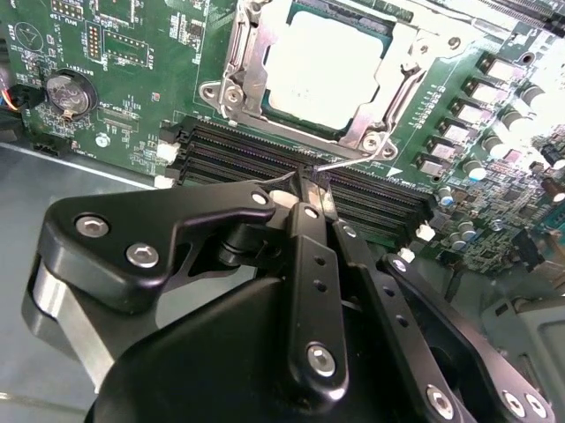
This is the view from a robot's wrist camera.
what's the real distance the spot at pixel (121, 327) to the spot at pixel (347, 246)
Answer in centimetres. Around 7.1 centimetres.
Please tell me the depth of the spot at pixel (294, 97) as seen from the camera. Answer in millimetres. Around 156 millimetres.
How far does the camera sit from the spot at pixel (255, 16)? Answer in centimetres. Around 13.9 centimetres.
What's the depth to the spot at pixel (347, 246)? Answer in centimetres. Around 11.4 centimetres.
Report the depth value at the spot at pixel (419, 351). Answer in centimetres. Around 7.6 centimetres.
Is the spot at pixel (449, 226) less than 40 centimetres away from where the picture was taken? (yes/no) Yes.
